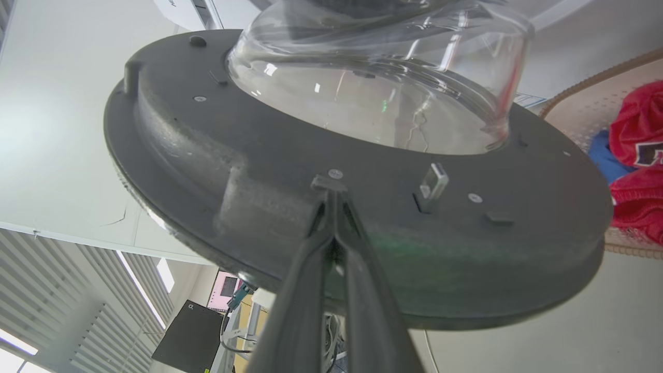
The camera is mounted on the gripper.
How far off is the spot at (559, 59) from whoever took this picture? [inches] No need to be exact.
Estimated at 16 in.
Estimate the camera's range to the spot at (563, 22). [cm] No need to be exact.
Approximately 34 cm.
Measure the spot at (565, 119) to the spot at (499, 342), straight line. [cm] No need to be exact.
53 cm or so.
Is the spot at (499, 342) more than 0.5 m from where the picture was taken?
Yes
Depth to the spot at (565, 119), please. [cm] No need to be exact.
It's 43 cm away.
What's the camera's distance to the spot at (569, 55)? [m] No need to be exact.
About 0.40 m.
